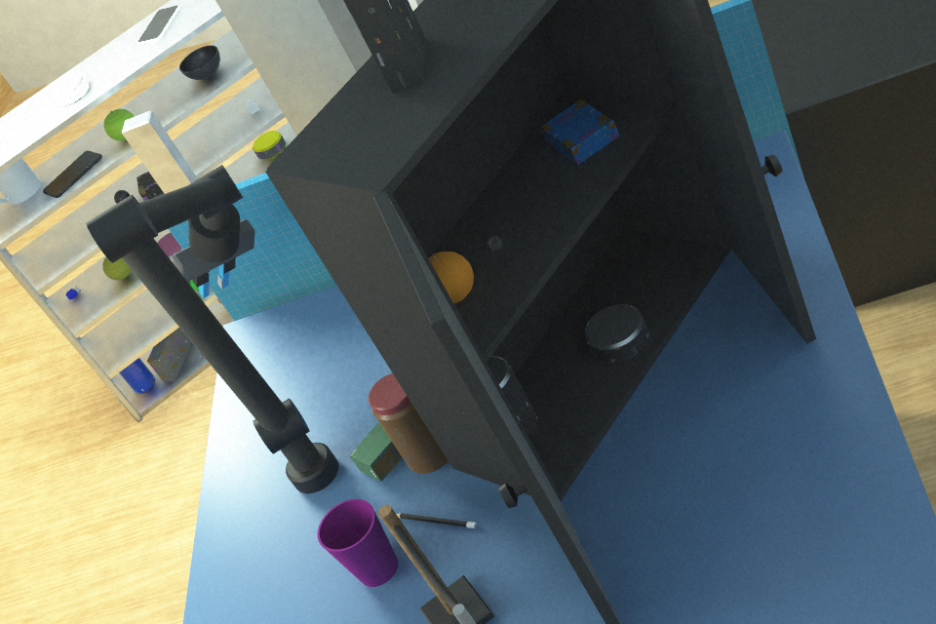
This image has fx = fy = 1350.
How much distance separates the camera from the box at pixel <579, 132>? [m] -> 1.76
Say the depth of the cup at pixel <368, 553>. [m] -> 1.71
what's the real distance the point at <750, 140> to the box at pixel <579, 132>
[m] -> 0.28
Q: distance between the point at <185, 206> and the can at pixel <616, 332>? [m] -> 0.60
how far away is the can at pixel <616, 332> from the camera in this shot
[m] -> 1.85
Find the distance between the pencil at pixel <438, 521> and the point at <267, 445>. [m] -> 0.26
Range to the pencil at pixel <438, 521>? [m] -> 1.79
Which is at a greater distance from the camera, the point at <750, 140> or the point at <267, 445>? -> point at <267, 445>
